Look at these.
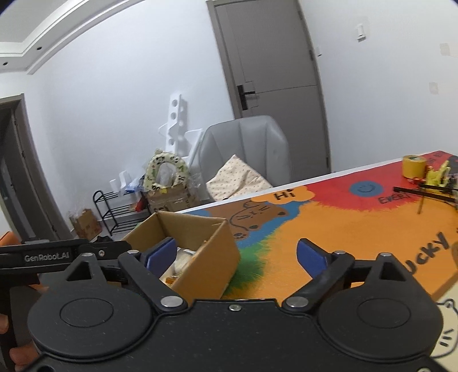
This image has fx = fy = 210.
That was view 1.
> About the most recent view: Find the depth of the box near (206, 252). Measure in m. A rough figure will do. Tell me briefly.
The depth is 0.3 m.
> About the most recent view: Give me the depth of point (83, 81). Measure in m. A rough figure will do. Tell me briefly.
Its depth is about 1.6 m.
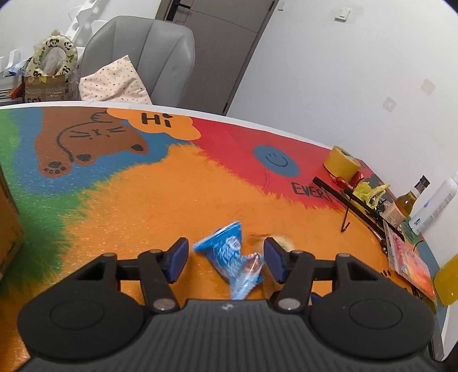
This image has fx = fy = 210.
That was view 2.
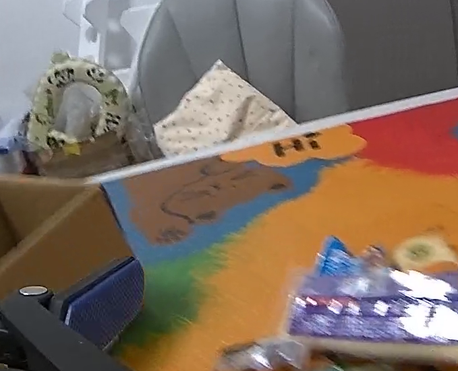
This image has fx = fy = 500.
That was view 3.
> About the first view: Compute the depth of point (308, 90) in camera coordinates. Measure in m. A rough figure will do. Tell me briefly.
Point (308, 90) sits about 1.8 m away.
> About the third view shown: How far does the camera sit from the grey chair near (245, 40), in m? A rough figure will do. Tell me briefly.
About 1.1 m from the camera.
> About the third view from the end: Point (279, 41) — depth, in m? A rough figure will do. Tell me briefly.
It's 1.6 m away.
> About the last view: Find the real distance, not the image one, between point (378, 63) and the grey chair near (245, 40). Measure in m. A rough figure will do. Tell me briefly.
That's roughly 1.1 m.
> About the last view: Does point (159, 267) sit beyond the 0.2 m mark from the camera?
Yep.
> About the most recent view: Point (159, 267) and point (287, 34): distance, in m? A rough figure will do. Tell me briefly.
Roughly 0.8 m in a straight line.
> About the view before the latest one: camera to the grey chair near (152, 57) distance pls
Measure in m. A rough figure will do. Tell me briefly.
I'd say 0.7 m.
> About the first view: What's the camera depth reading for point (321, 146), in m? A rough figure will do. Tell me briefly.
2.0 m or so.
